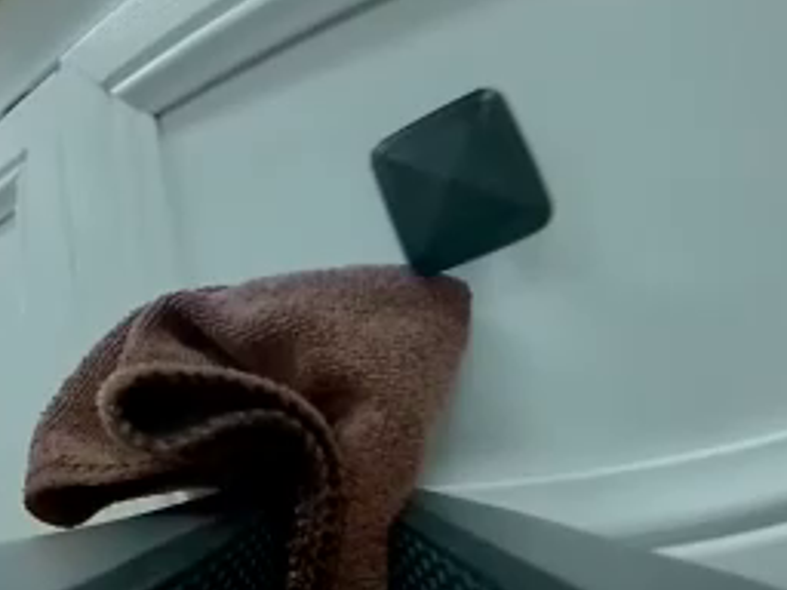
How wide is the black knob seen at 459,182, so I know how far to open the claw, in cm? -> 3.0 cm.
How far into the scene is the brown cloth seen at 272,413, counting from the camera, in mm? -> 83 mm.
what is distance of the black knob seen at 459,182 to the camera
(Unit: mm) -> 88 mm.
